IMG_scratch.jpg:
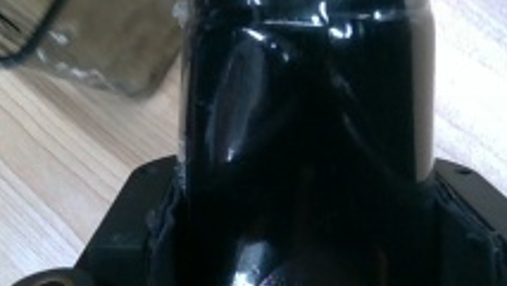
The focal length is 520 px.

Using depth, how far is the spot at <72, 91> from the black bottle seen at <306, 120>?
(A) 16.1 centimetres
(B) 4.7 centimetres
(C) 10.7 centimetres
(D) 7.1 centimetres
A
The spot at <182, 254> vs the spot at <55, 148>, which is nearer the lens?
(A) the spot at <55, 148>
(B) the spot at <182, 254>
B
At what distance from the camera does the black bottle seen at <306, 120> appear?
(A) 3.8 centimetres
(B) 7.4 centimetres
B
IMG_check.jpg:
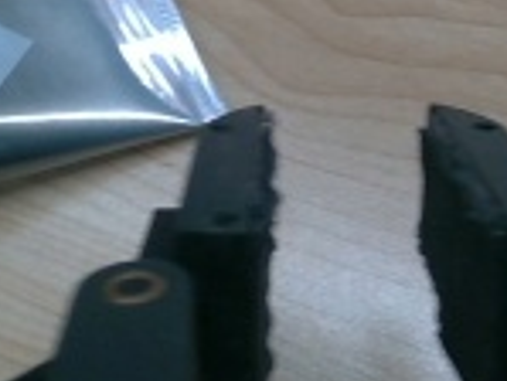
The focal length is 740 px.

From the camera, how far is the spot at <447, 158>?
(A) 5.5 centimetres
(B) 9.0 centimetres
B
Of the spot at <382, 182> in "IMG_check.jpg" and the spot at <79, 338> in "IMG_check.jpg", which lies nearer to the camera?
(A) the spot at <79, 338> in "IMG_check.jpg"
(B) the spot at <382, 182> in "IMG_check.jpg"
A
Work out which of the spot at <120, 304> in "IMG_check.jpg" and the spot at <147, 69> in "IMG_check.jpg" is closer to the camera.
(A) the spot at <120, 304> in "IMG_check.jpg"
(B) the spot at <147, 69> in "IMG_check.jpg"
A
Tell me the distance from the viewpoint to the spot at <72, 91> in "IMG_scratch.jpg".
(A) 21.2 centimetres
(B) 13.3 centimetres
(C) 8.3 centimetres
A
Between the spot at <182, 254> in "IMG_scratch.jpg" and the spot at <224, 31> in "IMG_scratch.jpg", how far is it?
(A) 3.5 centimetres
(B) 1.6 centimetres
A
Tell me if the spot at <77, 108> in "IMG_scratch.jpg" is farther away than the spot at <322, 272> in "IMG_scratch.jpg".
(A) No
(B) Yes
B
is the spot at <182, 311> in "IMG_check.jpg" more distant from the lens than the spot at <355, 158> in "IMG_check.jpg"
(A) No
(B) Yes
A
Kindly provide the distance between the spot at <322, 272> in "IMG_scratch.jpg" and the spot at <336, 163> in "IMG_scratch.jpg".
1.6 centimetres.
